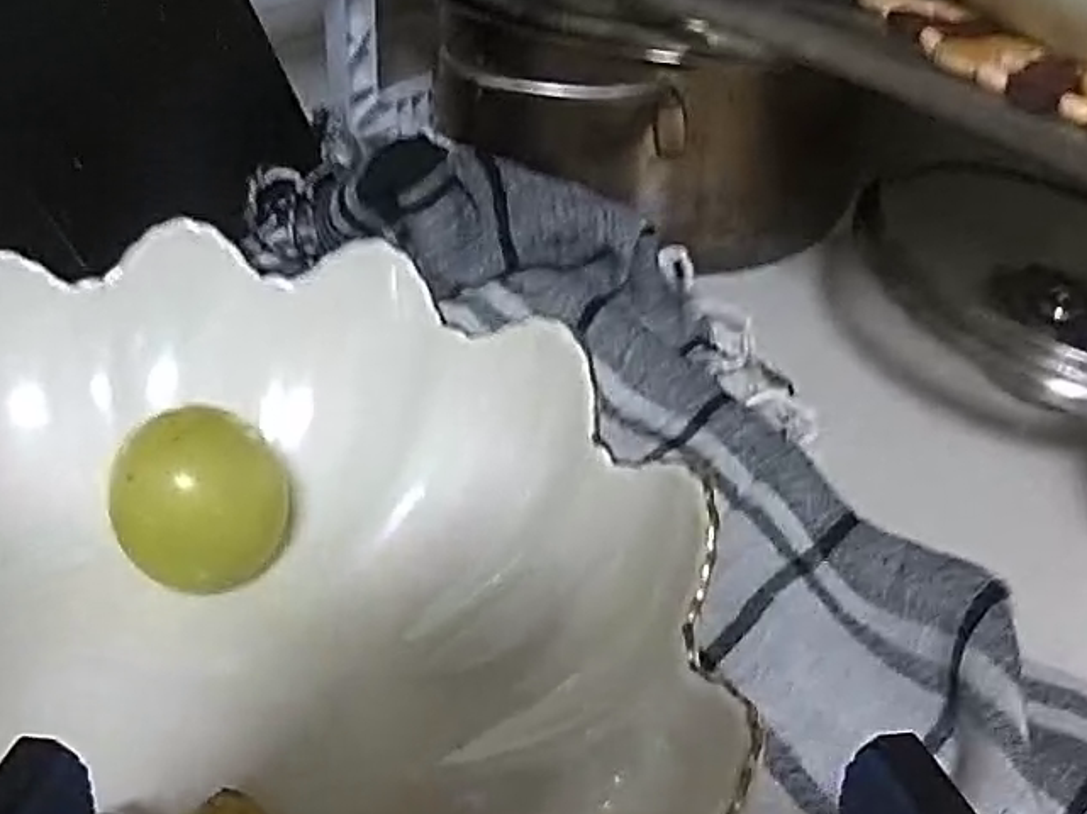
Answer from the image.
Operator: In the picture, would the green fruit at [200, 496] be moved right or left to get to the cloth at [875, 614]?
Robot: right
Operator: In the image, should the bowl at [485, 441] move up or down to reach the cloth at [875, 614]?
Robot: down
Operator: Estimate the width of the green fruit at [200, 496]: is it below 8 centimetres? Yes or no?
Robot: Yes.
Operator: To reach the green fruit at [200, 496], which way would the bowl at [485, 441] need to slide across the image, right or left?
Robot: left
